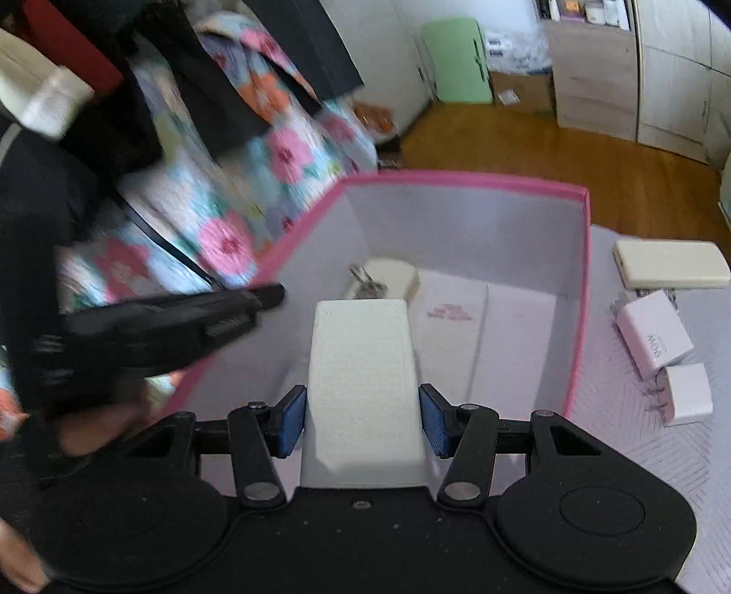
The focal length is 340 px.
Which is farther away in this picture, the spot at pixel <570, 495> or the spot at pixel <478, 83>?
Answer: The spot at pixel <478, 83>
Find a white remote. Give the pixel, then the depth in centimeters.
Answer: <362, 379>, 13 cm
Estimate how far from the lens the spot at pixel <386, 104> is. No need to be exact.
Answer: 162 cm
